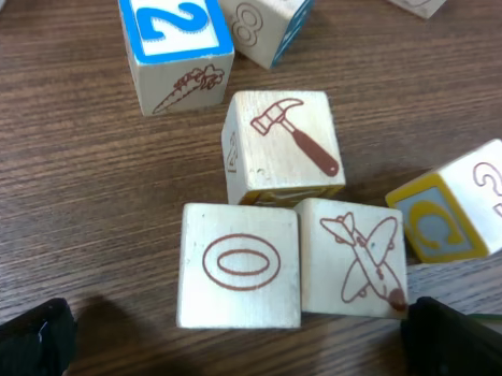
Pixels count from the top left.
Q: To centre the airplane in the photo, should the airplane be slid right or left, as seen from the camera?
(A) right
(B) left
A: (B)
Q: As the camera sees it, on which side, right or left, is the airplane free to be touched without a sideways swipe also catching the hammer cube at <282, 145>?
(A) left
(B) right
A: (B)
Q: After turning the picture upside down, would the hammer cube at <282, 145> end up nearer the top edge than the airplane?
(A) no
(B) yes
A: (A)
